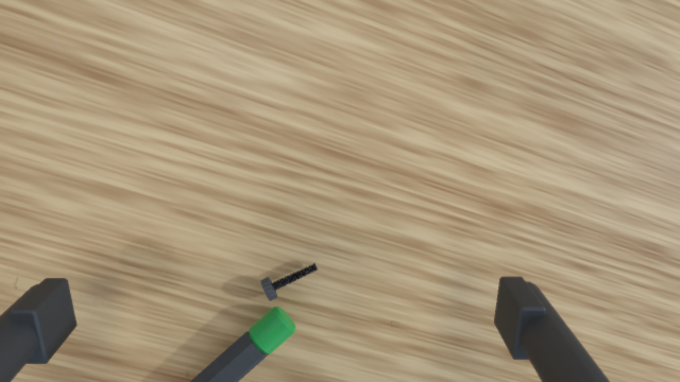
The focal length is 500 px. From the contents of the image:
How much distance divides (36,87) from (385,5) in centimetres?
10.7

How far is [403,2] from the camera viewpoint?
0.157 metres

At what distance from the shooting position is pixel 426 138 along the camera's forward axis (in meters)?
0.163

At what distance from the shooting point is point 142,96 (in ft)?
0.487

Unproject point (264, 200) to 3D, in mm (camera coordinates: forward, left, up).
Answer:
(157, 24, -3)

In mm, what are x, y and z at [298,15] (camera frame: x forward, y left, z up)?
(153, 13, 54)

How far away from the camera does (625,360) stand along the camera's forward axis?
0.183 metres

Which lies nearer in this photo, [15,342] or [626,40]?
[15,342]

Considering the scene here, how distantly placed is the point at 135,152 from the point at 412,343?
4.32 inches

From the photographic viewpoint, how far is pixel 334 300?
164mm

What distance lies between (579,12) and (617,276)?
9.4cm

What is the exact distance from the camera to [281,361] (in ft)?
0.536

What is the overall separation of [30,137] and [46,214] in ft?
0.076

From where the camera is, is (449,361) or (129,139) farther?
(449,361)

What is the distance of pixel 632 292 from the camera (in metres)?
0.181

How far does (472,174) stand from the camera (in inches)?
6.56

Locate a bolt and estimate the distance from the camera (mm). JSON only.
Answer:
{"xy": [285, 281], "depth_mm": 156}

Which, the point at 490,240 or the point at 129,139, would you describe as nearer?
the point at 129,139
